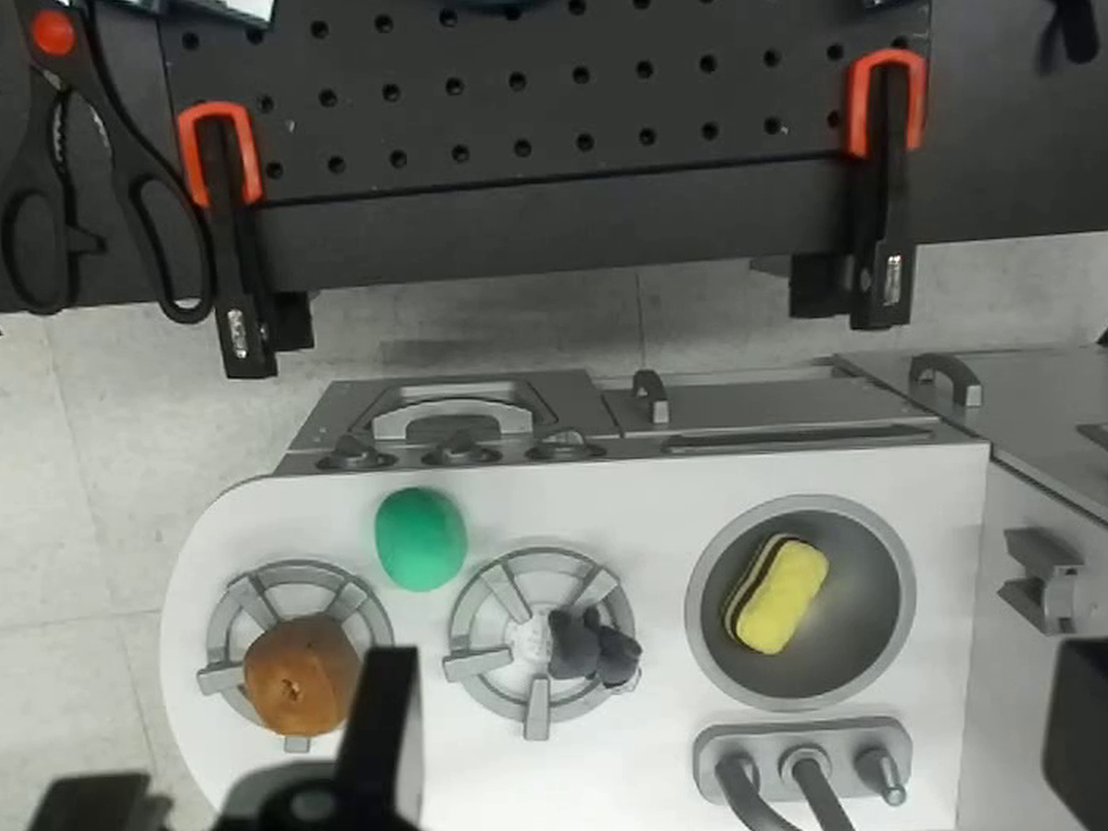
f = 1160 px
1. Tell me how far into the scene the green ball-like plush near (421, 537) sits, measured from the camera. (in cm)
76.8
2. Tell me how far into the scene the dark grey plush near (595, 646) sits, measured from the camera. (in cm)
82.0
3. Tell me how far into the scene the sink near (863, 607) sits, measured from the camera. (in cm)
84.0
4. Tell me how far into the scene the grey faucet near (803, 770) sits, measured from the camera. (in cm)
83.8
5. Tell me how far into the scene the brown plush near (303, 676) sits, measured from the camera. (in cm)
77.9
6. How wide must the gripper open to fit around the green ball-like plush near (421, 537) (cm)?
6.1
